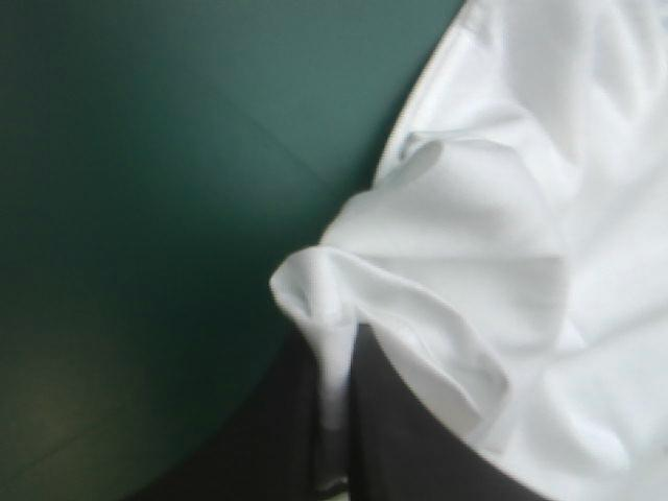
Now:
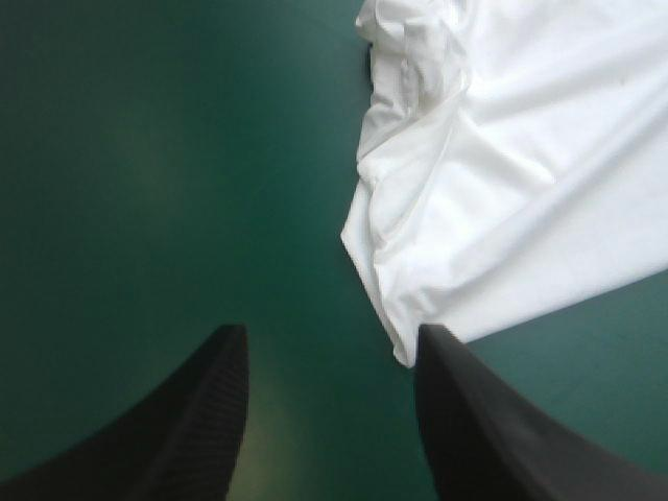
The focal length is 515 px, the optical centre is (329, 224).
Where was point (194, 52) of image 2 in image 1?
out of view
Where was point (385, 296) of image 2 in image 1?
out of view
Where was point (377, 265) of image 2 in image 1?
out of view
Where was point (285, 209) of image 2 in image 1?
out of view
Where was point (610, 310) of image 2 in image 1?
out of view
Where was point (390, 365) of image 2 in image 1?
out of view
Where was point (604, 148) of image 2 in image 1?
out of view
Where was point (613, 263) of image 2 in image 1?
out of view
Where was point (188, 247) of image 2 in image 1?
out of view
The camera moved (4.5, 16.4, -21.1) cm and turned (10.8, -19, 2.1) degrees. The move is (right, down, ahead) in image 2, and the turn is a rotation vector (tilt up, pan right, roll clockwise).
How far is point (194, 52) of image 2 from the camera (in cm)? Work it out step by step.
Match in image 1: out of view, so can't triangulate
Depth by eye ≈ 42.9 cm
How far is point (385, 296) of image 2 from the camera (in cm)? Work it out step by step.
Match in image 1: out of view, so can't triangulate
Depth by eye ≈ 33.8 cm
